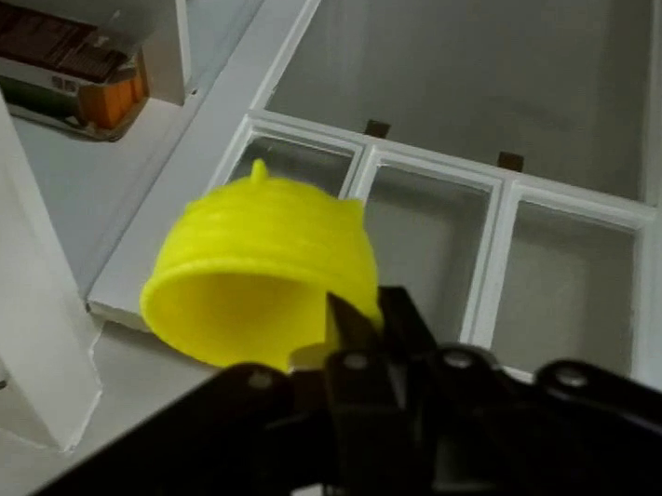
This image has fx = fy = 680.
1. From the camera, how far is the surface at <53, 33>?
around 26.5 in
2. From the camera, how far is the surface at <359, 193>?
around 26.2 in
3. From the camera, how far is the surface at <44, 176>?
around 26.9 in
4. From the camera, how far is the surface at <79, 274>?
around 24.4 in
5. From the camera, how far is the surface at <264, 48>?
around 30.2 in
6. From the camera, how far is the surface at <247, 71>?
around 29.3 in
